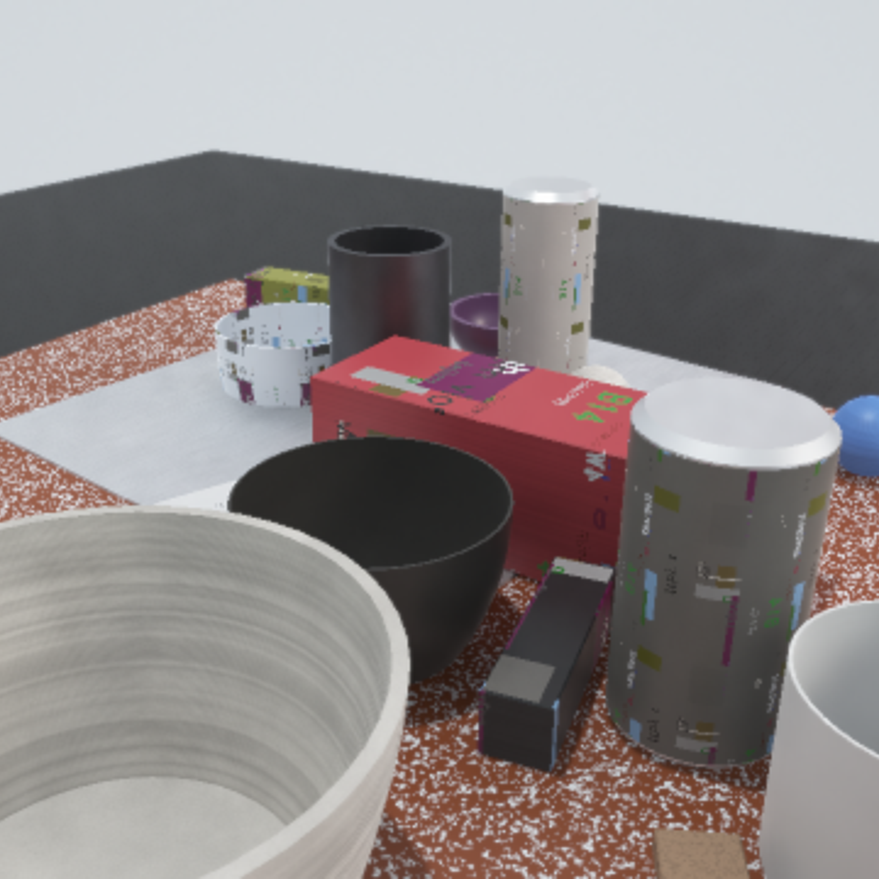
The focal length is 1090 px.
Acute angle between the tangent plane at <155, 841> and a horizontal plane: 0°
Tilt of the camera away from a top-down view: 65°
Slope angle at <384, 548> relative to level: 66°
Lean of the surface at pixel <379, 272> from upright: 0°
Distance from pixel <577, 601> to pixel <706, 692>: 2.9 inches
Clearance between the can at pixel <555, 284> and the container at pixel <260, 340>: 3.5 inches
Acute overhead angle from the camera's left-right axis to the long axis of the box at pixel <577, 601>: 69°
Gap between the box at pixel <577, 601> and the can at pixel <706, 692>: 0.3 inches
